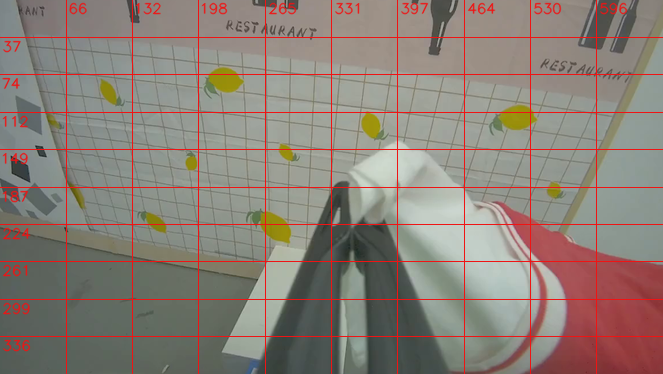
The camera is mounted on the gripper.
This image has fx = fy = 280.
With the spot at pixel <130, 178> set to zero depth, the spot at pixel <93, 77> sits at -4.7 in.
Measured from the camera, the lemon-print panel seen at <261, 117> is 23.0 in away.
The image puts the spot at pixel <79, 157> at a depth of 27.5 in.
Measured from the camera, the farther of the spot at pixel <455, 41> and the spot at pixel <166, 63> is the spot at pixel <166, 63>.
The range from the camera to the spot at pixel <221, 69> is 21.5 in.
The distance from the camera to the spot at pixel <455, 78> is 19.7 in.
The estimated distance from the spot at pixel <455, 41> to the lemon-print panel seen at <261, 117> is 15.8 in.
